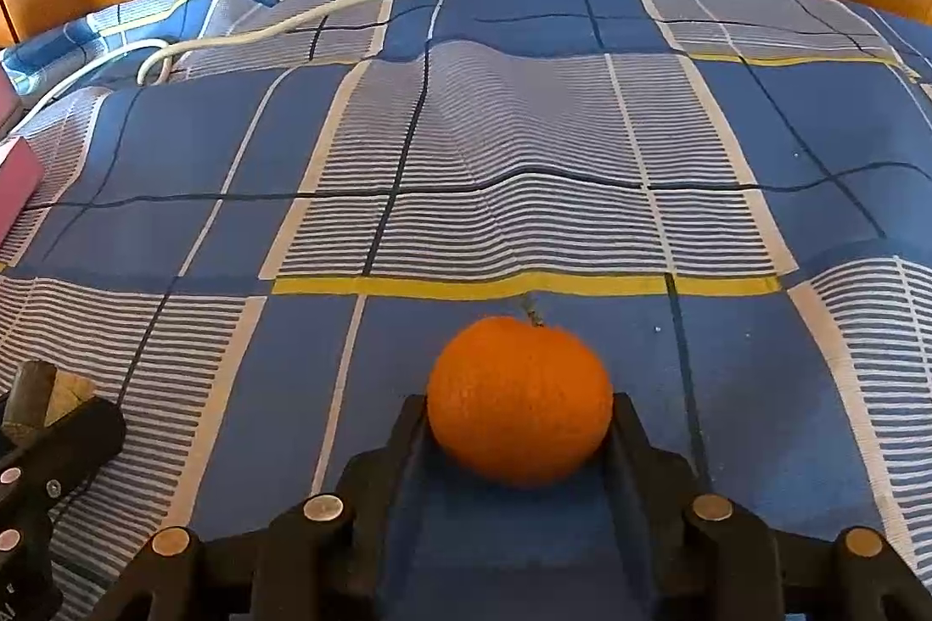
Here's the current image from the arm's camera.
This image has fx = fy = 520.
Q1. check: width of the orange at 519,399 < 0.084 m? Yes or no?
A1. Yes.

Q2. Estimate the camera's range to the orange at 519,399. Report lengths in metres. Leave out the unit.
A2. 0.102

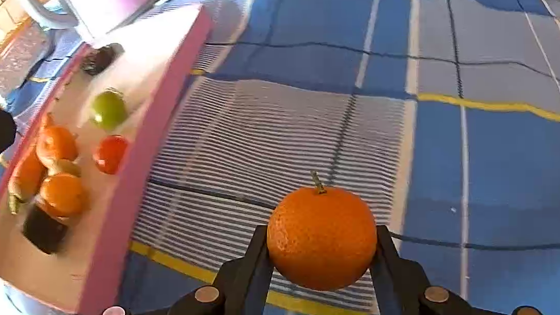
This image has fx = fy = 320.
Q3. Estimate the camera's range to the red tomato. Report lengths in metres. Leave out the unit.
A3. 0.193

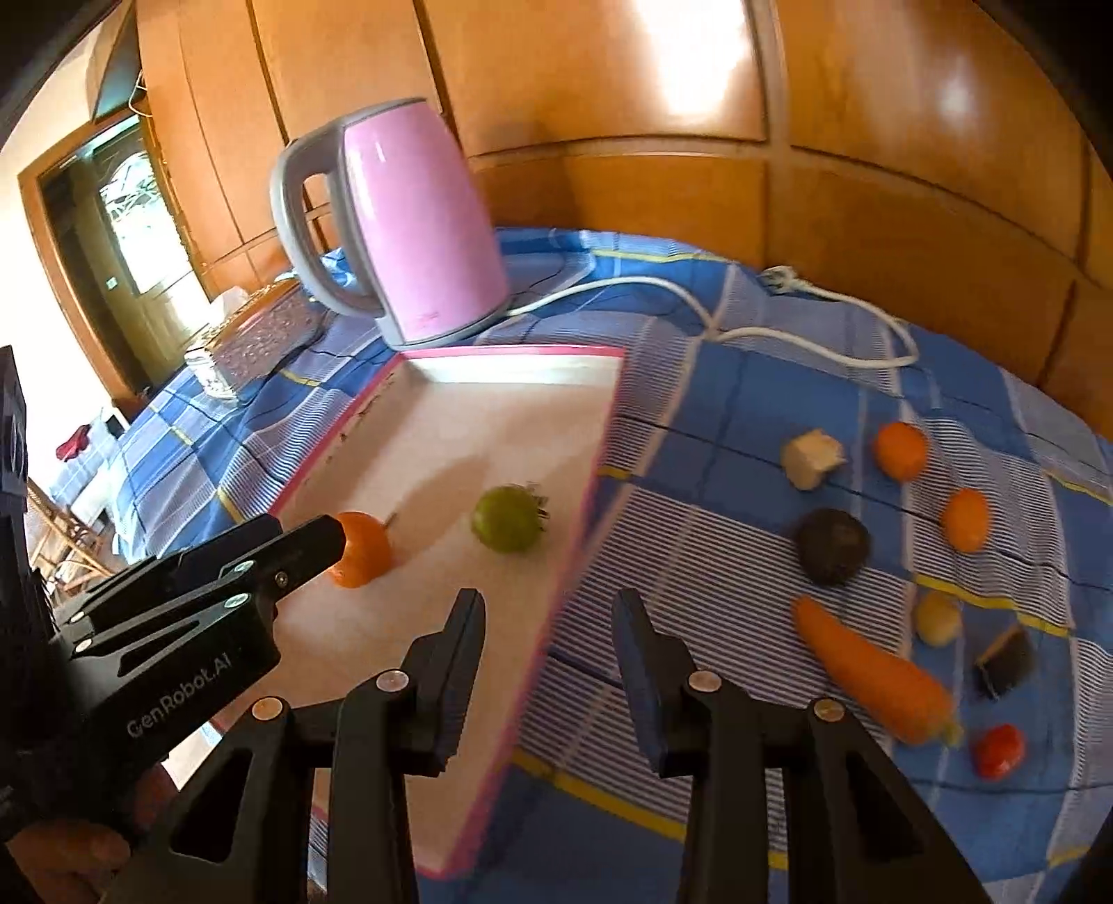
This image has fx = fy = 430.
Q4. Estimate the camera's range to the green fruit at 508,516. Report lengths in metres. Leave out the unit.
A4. 0.196

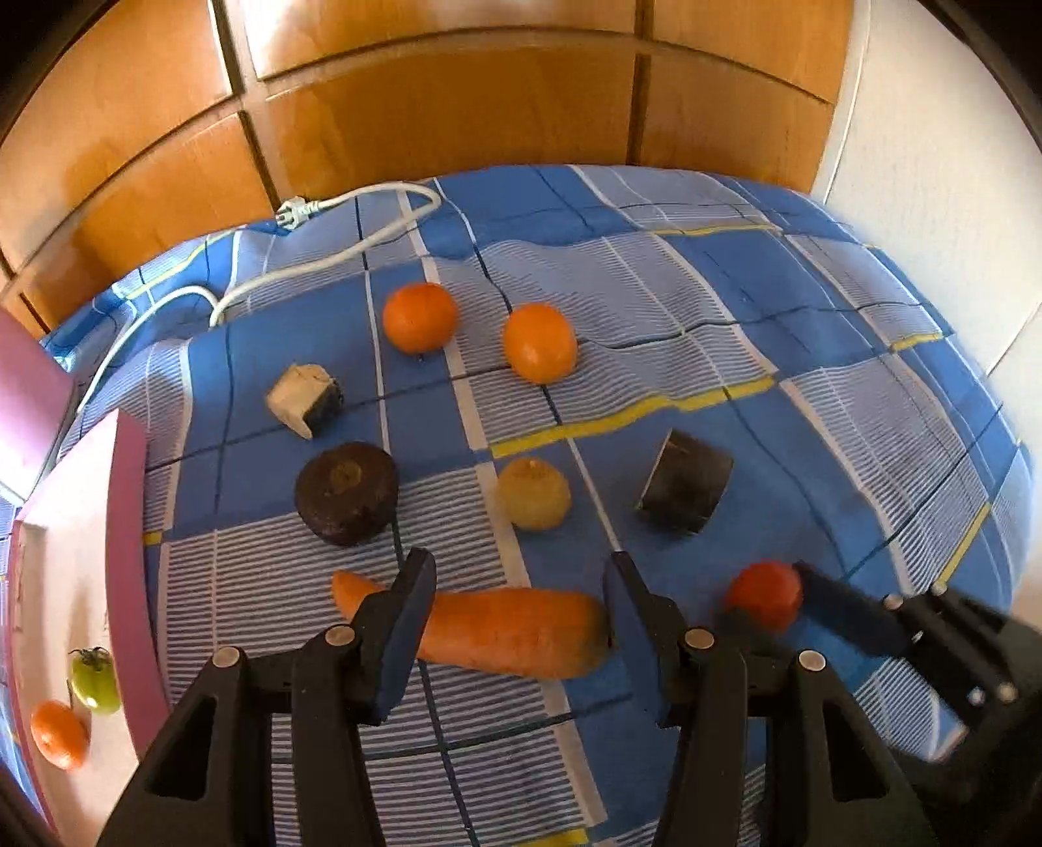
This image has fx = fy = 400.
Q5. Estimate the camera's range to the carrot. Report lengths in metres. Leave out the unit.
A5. 0.107

